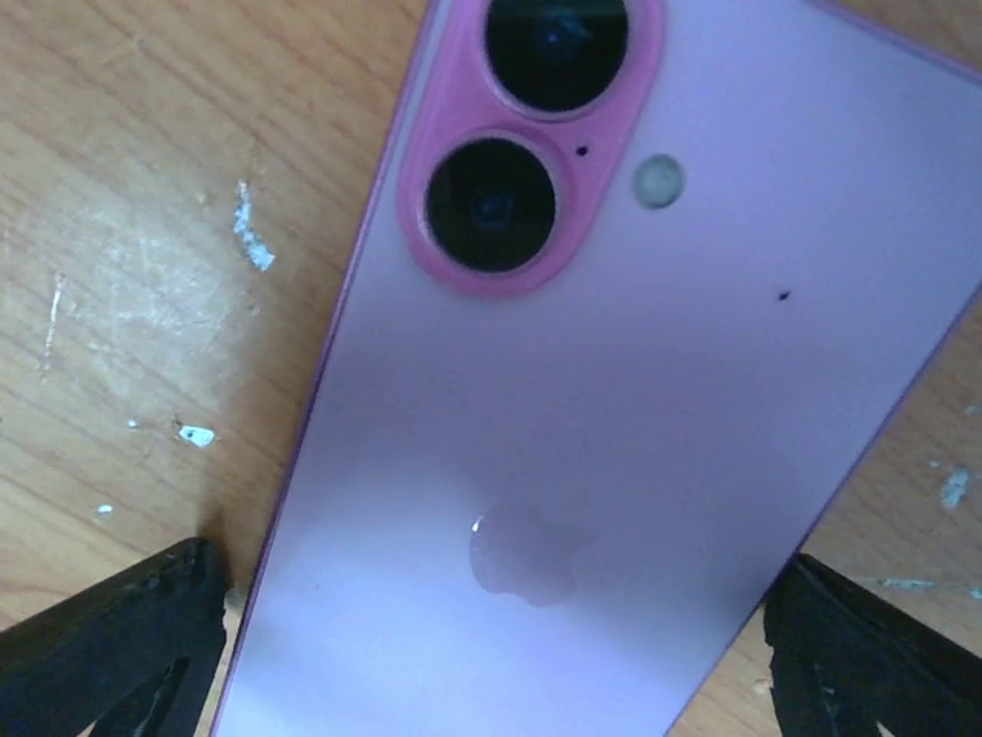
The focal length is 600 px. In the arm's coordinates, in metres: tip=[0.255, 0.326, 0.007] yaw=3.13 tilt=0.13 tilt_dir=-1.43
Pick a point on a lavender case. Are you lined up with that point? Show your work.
Lavender case: at (568, 459)
Spot straight below the gripper: (499, 570)
Error right in the picture ≈ 0.010 m
Error up in the picture ≈ 0.023 m
Picture right, in the arm's axes = (cos(yaw), sin(yaw)) = (cos(3.13), sin(3.13)) = (-1.000, 0.012)
Picture up, in the arm's axes = (-sin(yaw), cos(yaw)) = (-0.012, -1.000)
Move = error right × picture right + error up × picture up = 0.010 × (-1.000, 0.012) + 0.023 × (-0.012, -1.000) = (-0.010, -0.023) m
Goal = tip + move = (0.255, 0.326) + (-0.010, -0.023) = (0.245, 0.303) m
Distance to move = √((-0.010)² + (-0.023)²) = 0.025 m
Lined up (within 0.02 m)? 0.025 ≥ 0.02, so no
